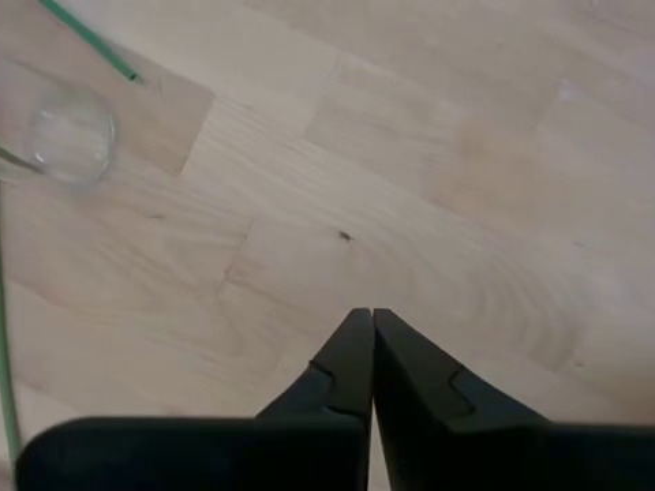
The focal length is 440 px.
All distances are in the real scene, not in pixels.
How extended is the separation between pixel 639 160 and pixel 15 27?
330 mm

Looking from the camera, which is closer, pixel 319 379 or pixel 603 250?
pixel 319 379

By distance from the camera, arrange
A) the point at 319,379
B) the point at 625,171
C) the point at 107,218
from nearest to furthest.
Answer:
the point at 319,379
the point at 625,171
the point at 107,218

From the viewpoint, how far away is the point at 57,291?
0.793 ft

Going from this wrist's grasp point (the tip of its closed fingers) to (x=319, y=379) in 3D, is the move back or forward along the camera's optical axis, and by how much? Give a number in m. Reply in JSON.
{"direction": "back", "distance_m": 0.041}

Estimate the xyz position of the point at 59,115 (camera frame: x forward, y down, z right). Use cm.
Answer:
(23.8, -7.0, -14.4)

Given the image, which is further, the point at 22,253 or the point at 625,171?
the point at 22,253

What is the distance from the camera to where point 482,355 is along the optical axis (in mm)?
221

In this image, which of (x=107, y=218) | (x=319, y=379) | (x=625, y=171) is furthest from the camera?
(x=107, y=218)

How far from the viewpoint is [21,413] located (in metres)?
0.25

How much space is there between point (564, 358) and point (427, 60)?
0.535ft

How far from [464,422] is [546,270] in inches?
7.32

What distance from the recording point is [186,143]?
0.759ft

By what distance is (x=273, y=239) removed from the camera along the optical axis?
0.23 m

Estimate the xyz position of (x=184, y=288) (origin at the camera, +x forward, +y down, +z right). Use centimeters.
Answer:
(23.4, 2.3, -7.5)

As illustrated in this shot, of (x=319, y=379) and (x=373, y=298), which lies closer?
(x=319, y=379)

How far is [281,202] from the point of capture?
0.746 ft

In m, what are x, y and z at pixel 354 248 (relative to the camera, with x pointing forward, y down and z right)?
(0.224, 0.002, 0.014)

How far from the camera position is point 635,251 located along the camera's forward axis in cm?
21.4

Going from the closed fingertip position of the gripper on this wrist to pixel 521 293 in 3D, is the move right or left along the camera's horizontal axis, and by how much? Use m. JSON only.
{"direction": "right", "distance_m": 0.085}

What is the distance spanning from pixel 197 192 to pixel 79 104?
8.1cm

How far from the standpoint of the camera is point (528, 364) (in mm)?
219

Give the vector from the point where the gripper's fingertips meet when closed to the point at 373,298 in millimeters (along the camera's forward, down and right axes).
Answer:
(115, 7, 12)

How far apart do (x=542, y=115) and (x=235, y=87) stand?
0.506ft

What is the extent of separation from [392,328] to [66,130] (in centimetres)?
22.6

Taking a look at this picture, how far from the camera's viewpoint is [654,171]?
212 millimetres

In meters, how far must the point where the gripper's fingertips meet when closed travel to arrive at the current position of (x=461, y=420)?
0.05
